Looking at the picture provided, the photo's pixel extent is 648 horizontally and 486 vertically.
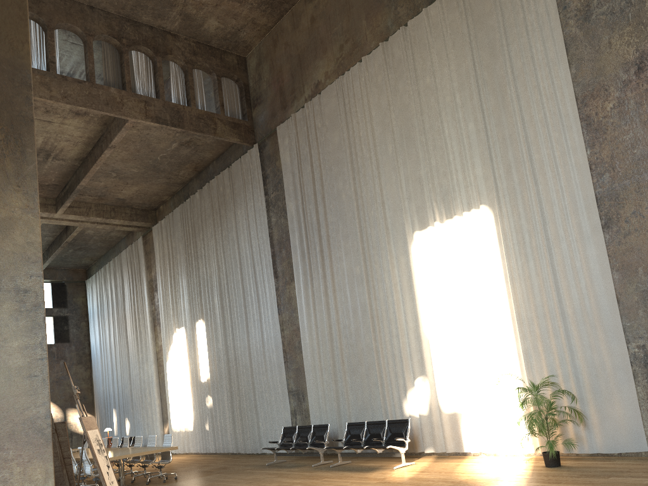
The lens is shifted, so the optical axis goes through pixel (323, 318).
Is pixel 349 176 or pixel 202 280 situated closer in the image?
pixel 349 176

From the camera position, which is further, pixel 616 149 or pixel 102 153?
pixel 102 153

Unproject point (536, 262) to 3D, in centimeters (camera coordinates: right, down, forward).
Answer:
(350, -91, 916)

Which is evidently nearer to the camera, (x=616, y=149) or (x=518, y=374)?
(x=616, y=149)

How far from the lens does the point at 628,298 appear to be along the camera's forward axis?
323 inches

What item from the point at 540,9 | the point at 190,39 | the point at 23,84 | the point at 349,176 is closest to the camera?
the point at 23,84

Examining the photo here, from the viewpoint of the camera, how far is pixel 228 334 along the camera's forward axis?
17.0 m

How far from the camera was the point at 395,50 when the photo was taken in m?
11.6

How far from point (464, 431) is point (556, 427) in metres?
2.36

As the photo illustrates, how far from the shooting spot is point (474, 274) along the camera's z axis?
10.1m

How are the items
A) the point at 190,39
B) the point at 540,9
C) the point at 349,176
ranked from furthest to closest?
the point at 190,39, the point at 349,176, the point at 540,9

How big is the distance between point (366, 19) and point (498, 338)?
7.82 metres

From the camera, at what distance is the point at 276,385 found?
49.5ft

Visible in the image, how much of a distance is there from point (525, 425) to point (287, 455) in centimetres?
569

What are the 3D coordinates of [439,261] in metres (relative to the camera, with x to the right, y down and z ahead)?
(2.24, -1.11, 10.77)

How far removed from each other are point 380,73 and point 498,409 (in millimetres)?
7406

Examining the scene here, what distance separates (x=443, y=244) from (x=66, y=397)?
2292 cm

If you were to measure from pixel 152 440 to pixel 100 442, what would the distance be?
8.12 metres

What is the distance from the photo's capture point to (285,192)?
48.0 ft

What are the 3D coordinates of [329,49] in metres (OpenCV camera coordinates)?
(0.13, -6.51, 13.46)

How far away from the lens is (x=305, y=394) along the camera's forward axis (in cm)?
1433

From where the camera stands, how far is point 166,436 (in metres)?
12.9

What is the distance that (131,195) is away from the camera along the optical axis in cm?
1990
